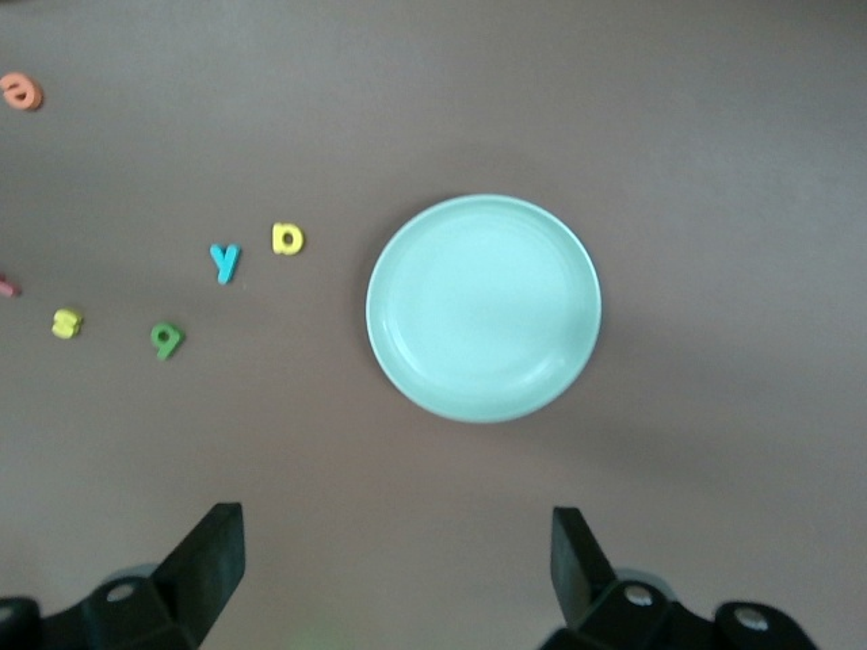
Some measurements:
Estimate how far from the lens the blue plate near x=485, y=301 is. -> Estimated at 46.1 centimeters.
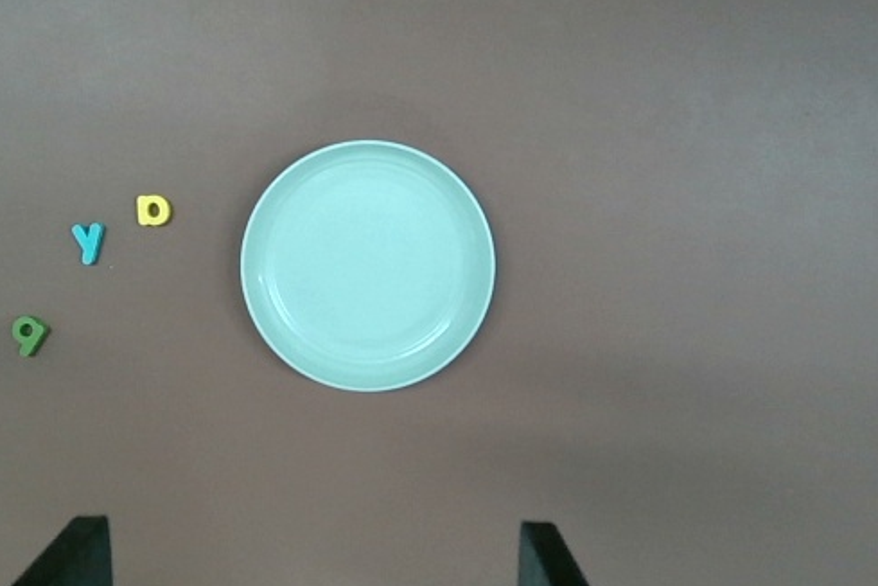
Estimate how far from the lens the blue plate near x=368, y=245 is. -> Estimated at 55.9 centimeters.
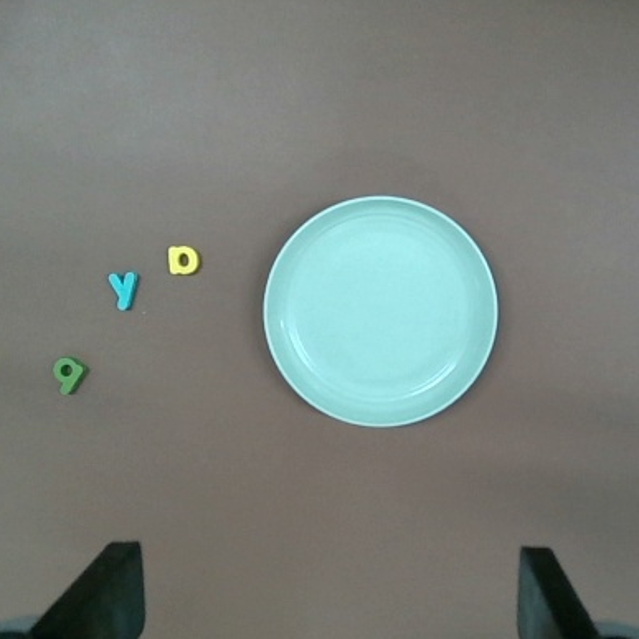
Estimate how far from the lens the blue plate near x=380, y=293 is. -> Estimated at 56.0 centimeters.
